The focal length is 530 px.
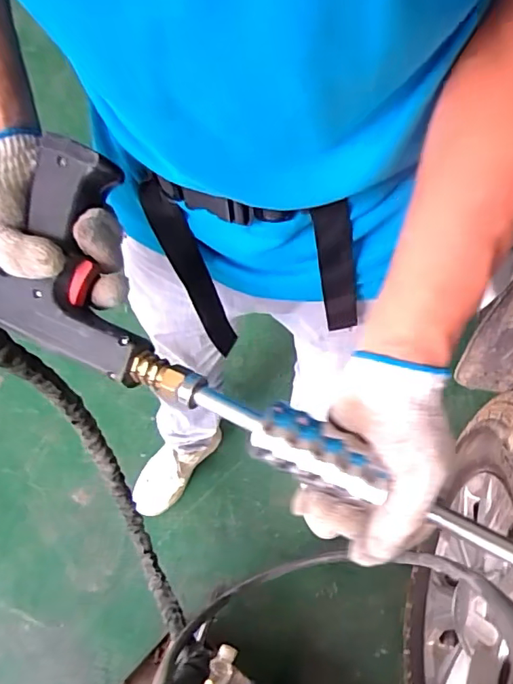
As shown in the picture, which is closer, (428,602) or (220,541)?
(428,602)

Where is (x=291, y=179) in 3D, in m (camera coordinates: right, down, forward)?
(0.025, -0.103, 0.386)

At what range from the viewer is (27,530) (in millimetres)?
1216

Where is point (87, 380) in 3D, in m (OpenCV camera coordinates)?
(-0.397, 0.103, 1.290)

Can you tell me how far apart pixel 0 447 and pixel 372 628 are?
3.221 feet

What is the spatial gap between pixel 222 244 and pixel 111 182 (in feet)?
0.351

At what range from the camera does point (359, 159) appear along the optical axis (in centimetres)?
39.2

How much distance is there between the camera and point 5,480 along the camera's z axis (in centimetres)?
125.9

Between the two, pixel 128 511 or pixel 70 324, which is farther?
pixel 128 511

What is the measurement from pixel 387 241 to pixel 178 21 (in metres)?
0.264

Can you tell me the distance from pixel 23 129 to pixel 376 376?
328 mm

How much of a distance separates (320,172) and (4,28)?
0.254 metres

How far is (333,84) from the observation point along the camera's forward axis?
1.036 feet

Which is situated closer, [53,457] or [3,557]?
[3,557]

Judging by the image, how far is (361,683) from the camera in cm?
99.2

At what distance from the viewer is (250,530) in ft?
3.938

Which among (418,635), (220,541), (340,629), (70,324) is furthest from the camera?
(220,541)

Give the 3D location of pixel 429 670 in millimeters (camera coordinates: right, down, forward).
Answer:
(320, 605, 855)

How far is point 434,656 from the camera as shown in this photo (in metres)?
0.866

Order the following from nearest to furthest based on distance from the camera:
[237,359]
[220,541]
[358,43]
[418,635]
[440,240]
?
[358,43]
[440,240]
[418,635]
[220,541]
[237,359]

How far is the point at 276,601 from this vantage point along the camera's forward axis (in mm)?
1036

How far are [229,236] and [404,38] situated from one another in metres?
0.210

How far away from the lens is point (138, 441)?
130.2cm
